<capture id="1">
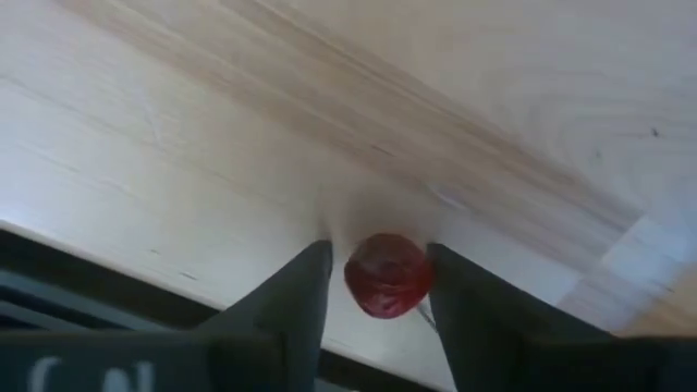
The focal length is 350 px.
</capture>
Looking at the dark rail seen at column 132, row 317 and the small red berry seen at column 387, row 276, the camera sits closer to the small red berry.
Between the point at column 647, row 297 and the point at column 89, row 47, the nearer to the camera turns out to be the point at column 89, row 47.
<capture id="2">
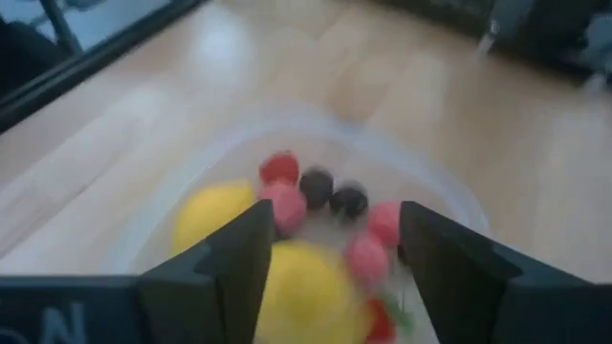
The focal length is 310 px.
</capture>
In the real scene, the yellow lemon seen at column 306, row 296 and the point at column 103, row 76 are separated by 280 mm, point to point.
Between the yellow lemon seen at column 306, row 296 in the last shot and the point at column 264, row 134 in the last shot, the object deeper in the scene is the point at column 264, row 134 in the last shot.
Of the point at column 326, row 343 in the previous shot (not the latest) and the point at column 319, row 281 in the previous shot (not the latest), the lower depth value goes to the point at column 319, row 281 in the previous shot (not the latest).
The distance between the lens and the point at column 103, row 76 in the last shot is 286 mm.
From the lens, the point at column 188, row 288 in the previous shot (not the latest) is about 114 mm away.
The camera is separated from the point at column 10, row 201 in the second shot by 210 mm.
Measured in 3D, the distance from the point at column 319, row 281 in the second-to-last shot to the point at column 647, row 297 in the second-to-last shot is 109 mm.
